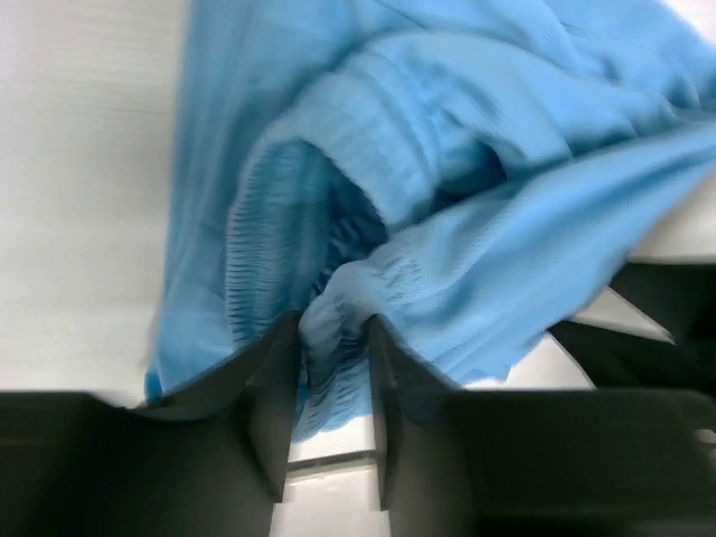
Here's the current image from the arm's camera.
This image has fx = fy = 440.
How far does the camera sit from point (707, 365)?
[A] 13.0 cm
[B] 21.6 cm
B
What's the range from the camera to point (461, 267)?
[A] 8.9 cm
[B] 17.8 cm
B
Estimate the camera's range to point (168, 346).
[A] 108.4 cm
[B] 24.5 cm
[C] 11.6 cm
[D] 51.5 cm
B
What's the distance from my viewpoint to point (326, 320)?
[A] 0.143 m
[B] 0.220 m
A
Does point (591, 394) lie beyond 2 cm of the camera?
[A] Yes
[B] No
A
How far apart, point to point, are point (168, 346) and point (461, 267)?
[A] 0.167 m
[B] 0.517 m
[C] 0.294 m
A
